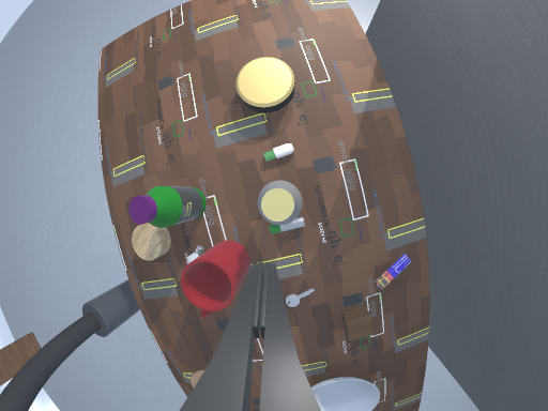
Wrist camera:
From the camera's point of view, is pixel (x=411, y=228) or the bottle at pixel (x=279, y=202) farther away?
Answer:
Pixel (x=411, y=228), it's more distant.
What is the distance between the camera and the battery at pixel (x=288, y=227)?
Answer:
It's about 32.5 centimetres away.
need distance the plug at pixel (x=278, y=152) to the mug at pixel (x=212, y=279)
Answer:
About 20.9 centimetres, straight-line.
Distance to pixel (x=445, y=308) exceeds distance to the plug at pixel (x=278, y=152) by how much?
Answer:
Pixel (x=445, y=308) is 19.6 centimetres farther back.
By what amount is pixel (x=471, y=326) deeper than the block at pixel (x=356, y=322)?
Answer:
About 8.2 centimetres.
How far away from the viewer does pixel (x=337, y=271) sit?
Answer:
Estimated at 33.7 centimetres.
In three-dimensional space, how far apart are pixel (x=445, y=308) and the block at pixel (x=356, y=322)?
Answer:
About 47.3 centimetres, straight-line.
